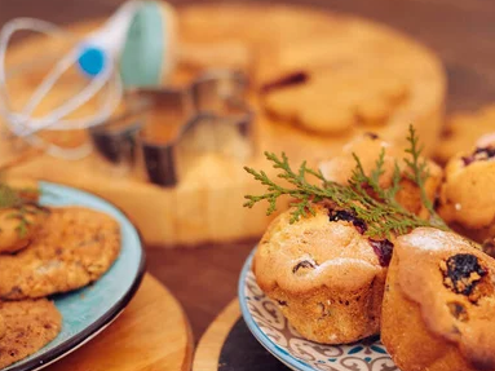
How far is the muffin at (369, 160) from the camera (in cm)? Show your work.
Edges: (325, 159), (433, 202)
Physical span across the view ≈ 5.4 cm
Apparent span = √((433 - 325)² + (202 - 159)²) = 116 px
Focal length ≈ 1490 px
Depth = focal length × physical span / apparent span = 1490 × 5.4 / 116 = 69.4 cm
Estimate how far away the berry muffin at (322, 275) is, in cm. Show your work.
Edges: (251, 268), (387, 268)
Physical span across the view ≈ 5.9 cm
Apparent span = 387 - 251 = 136 px
Depth = focal length × physical span / apparent span = 1490 × 5.9 / 136 = 64.6 cm
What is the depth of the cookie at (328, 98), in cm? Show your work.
Edges: (263, 100), (410, 95)
Physical span across the view ≈ 8.9 cm
Apparent span = √((410 - 263)² + (100 - 95)²) = 147 px
Depth = focal length × physical span / apparent span = 1490 × 8.9 / 147 = 90.2 cm
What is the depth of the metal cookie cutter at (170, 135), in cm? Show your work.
Edges: (95, 148), (253, 111)
Physical span across the view ≈ 9.2 cm
Apparent span = √((253 - 95)² + (148 - 111)²) = 162 px
Depth = focal length × physical span / apparent span = 1490 × 9.2 / 162 = 84.6 cm
